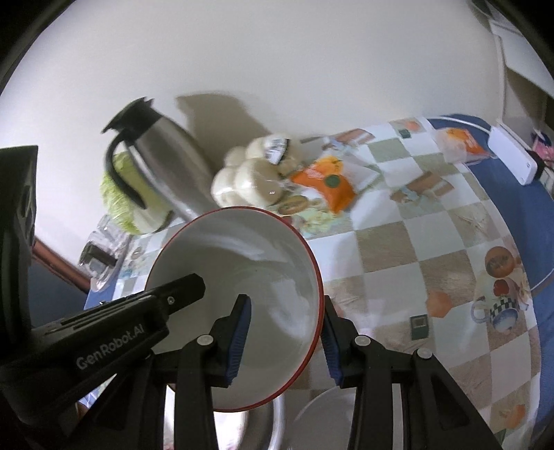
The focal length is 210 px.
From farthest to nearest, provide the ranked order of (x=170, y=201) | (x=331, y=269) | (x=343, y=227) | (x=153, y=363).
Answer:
(x=170, y=201) > (x=343, y=227) > (x=331, y=269) > (x=153, y=363)

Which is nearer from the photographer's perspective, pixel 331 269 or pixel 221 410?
pixel 221 410

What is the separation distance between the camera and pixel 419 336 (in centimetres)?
16.4

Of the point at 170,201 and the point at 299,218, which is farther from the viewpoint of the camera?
the point at 170,201

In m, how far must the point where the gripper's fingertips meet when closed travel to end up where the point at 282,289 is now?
0.017

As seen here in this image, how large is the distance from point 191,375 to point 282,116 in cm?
42.5

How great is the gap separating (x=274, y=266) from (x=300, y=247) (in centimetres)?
4.7

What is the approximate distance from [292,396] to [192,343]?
0.168 metres

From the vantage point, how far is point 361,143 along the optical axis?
1.116ft

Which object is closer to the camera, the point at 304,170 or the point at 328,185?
the point at 328,185

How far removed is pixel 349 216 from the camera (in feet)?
0.897

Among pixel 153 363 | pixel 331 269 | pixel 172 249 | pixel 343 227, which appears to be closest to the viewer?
pixel 153 363

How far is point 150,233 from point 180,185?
0.209 m

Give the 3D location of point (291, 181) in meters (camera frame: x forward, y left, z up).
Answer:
(0.325, -0.017, 0.098)

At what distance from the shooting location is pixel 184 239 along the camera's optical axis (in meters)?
0.134

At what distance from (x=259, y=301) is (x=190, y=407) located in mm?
106

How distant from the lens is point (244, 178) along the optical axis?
12.09 inches

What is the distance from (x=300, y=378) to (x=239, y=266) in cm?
13.9

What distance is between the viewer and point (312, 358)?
0.198 m

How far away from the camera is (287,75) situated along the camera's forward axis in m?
0.291

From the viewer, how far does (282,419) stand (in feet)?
0.409

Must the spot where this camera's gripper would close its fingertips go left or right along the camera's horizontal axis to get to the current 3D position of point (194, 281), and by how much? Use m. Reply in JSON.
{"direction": "left", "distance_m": 0.062}

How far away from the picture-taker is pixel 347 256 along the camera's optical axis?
245 millimetres

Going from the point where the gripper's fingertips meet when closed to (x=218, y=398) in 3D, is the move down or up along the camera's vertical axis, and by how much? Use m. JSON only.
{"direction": "down", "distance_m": 0.040}

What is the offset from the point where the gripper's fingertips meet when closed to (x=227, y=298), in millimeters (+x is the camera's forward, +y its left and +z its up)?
(28, 42, -5)

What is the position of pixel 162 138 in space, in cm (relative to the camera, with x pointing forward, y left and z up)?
(27.9, 19.3, 17.3)

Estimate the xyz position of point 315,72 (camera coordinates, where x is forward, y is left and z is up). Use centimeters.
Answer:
(28.2, -6.1, 30.4)
